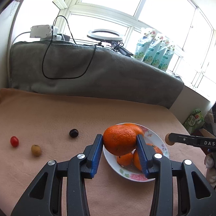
[INFO] distant one of the rough-skinned tangerine seen at (119, 140), the flowered white plate seen at (155, 136): the flowered white plate
[INFO] true width of the rough-skinned tangerine seen at (119, 140): 3.7 cm
[INFO] farther from viewpoint the small tan fruit seen at (36, 150) vs the grey blanket-covered ledge seen at (96, 72): the grey blanket-covered ledge
